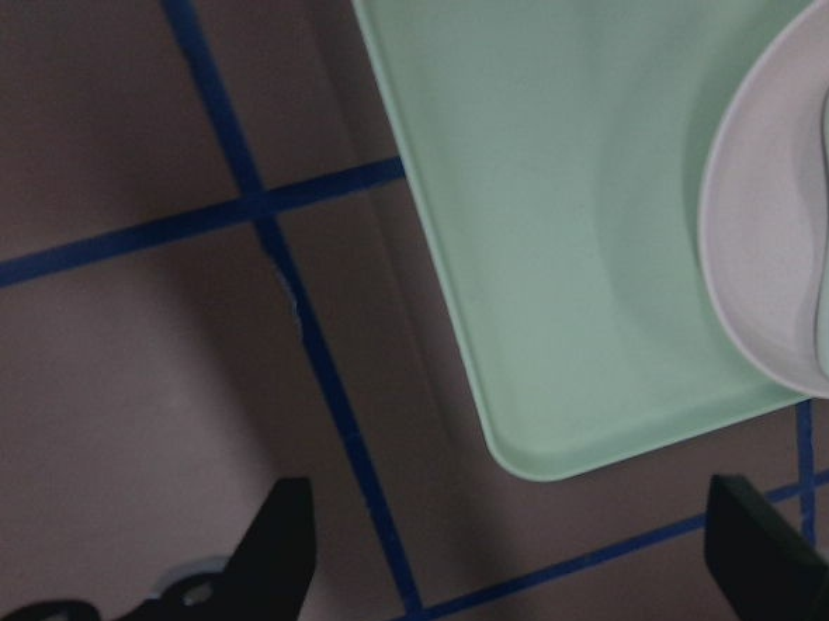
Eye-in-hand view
side offset from the jaws to the tray @ x=554, y=122	right: 25 millimetres
required vertical TCP shift to the tray @ x=554, y=122, wrist frame	up: 102 millimetres
TCP correction for the plate @ x=763, y=200	right: 130 millimetres, up: 69 millimetres
